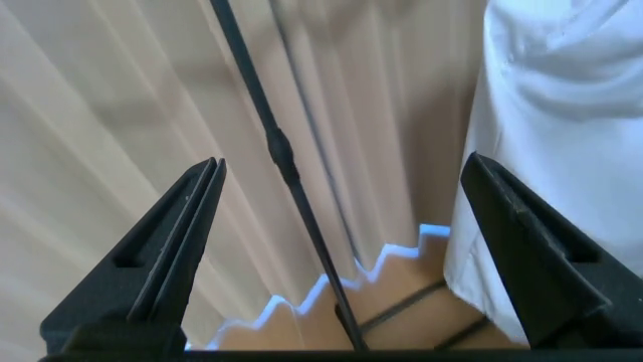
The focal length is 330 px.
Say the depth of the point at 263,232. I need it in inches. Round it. 35 inches from the camera.
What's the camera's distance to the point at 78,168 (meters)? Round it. Maybe 0.68 meters.
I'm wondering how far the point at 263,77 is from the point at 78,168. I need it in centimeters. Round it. approx 42 centimeters
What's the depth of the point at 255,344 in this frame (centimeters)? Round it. Maybe 112 centimeters.
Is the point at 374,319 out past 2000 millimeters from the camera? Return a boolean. False
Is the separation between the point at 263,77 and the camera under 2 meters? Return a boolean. True
